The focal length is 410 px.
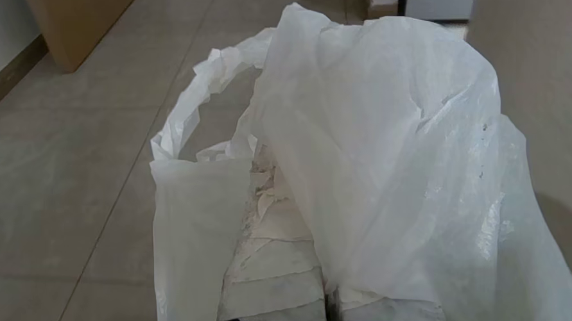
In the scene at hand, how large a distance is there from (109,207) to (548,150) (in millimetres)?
957

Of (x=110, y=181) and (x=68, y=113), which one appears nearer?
(x=110, y=181)

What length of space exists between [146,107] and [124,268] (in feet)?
1.936

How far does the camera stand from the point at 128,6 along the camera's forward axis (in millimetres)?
1896

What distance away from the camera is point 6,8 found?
1.409 metres

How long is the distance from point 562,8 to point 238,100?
1.099 meters

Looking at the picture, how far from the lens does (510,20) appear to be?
34.0 centimetres

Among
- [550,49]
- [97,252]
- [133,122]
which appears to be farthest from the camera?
[133,122]

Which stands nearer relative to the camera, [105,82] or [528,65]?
[528,65]

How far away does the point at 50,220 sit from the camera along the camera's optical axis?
987 mm

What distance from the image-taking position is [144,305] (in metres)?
0.822

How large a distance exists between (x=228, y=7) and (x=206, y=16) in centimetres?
11.8

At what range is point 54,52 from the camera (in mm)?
1421

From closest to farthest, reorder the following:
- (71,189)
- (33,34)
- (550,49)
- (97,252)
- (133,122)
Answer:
(550,49), (97,252), (71,189), (133,122), (33,34)

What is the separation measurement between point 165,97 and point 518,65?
1176mm

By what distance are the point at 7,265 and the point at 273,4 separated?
1.424m

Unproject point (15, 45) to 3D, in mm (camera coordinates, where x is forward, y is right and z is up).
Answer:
(1462, -985, 418)

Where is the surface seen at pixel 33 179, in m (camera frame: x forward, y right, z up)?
(1.093, -0.681, -0.050)

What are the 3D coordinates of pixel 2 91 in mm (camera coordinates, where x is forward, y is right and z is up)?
(1387, -980, 239)

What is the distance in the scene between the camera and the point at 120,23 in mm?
1777

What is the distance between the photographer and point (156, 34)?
167.7 centimetres

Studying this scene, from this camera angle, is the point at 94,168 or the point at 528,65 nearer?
the point at 528,65

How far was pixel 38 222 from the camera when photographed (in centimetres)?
98.5
